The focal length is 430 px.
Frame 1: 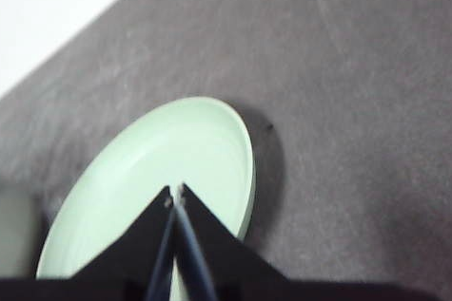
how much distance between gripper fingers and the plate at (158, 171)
221 mm
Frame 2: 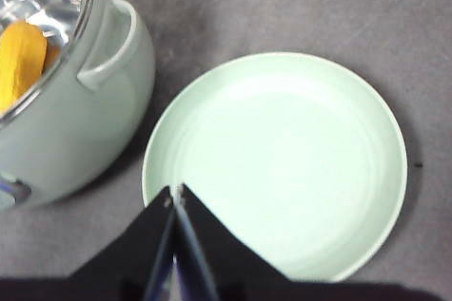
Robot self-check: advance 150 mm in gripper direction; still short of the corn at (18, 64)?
yes
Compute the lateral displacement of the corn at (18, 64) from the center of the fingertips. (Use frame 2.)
142 mm left
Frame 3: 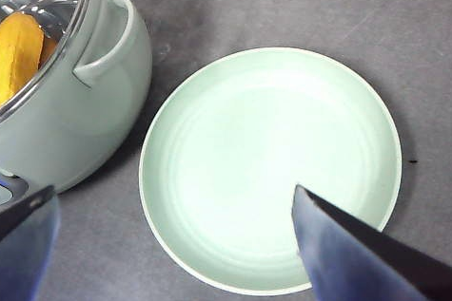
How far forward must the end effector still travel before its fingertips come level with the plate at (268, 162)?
198 mm
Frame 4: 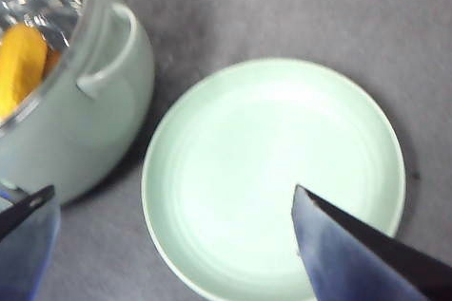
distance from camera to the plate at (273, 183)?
349 mm
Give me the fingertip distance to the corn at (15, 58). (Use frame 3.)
304 mm
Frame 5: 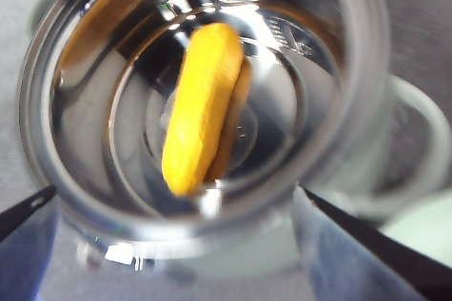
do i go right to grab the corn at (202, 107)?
yes
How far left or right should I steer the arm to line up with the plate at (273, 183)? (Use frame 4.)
80 mm right
